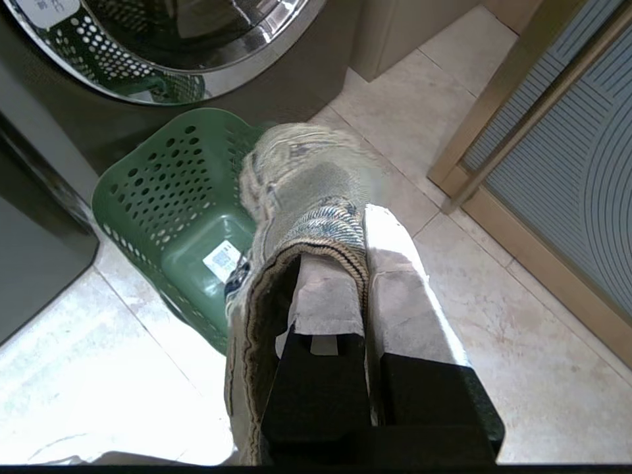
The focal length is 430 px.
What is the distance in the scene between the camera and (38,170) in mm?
643

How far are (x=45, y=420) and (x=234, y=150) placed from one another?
2.060ft

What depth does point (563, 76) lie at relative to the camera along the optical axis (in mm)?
566

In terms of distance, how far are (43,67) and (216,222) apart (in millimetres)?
518

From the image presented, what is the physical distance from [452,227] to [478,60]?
0.580 meters

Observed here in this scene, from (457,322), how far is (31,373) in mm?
895

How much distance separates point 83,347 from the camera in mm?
859

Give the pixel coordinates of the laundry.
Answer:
(305,191)

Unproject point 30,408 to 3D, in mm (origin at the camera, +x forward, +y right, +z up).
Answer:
(810, -548, -329)

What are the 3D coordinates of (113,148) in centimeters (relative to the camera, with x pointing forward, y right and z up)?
(65.9, -31.5, 13.8)

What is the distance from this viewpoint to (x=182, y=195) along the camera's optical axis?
2.774 ft

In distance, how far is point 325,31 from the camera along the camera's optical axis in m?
0.855

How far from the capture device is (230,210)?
3.161 ft

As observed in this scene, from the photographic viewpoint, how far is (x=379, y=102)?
1172 millimetres

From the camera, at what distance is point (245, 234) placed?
38.15 inches

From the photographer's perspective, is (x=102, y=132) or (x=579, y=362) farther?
(x=579, y=362)

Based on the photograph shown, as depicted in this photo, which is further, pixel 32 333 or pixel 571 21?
pixel 32 333

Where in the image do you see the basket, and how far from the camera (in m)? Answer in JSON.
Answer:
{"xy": [179, 210], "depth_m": 0.873}

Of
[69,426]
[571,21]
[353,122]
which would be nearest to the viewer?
[571,21]
